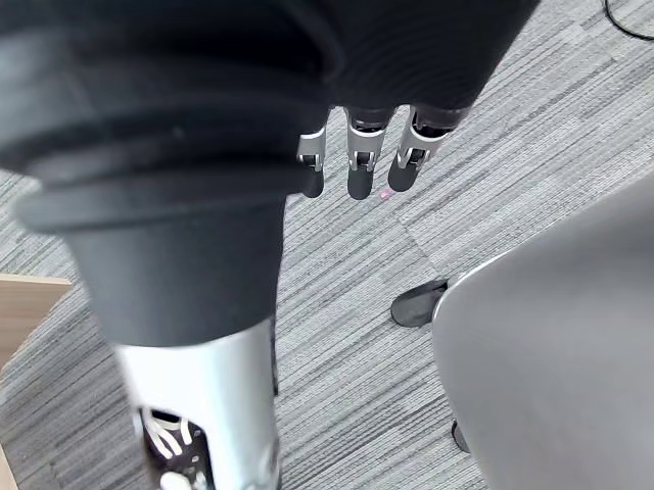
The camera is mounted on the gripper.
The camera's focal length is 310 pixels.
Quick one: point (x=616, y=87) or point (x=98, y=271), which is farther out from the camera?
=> point (x=616, y=87)
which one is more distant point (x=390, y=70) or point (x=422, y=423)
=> point (x=422, y=423)
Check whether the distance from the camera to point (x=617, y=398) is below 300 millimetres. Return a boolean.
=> True
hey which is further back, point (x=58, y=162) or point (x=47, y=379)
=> point (x=47, y=379)
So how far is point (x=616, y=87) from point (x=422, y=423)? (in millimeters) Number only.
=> 753
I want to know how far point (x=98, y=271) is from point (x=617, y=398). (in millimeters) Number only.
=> 191
